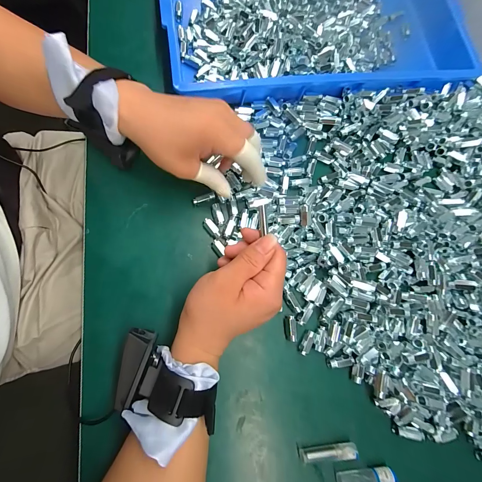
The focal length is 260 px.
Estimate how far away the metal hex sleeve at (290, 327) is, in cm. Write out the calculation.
Edge pixels: (290, 315), (292, 342)
Physical size ≈ 3.1 cm
Size in the image = √((292 - 290)² + (342 - 315)²) = 27 px
Distance from the camera = focal length · physical size / size in the image = 260 · 3.1 / 27 = 29.9 cm
